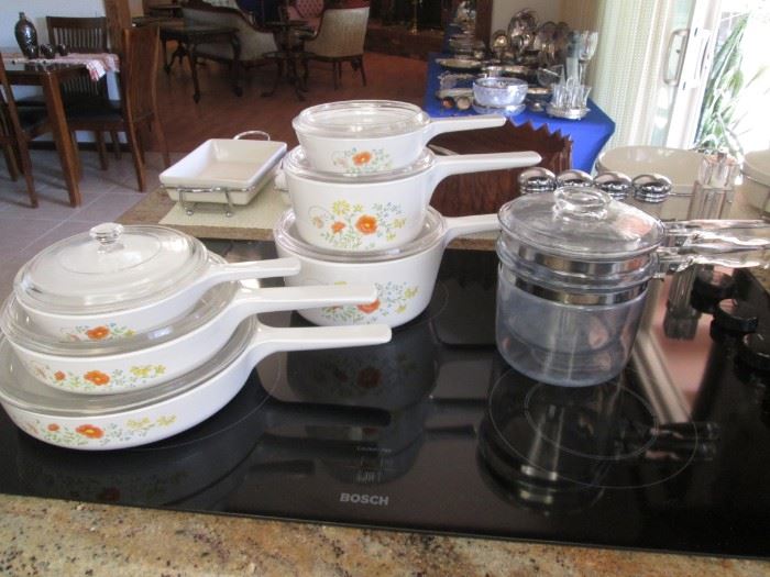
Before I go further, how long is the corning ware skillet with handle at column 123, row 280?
A ruler laid along the corning ware skillet with handle at column 123, row 280 would read about 0.266 m.
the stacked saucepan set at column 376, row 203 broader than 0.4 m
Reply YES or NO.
NO
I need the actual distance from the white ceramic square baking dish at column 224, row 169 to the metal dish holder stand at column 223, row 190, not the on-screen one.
The distance of the white ceramic square baking dish at column 224, row 169 from the metal dish holder stand at column 223, row 190 is about 0.221 m.
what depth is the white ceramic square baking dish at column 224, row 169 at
The depth of the white ceramic square baking dish at column 224, row 169 is 1.437 m.
